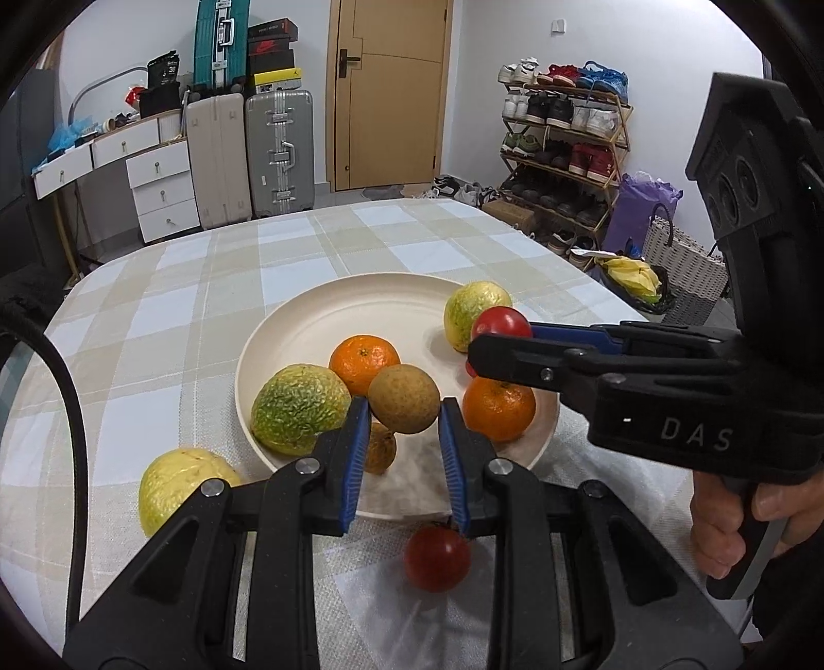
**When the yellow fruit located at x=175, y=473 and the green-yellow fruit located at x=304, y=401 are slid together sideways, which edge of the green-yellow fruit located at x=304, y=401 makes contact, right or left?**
Left.

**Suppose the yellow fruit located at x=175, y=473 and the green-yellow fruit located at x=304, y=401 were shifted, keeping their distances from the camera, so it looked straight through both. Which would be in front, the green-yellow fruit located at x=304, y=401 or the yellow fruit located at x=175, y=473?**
The yellow fruit.

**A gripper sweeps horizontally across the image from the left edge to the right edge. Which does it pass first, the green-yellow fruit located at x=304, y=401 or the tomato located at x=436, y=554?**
The green-yellow fruit.

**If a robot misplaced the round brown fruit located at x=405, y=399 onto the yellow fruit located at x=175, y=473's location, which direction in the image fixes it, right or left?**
Right.

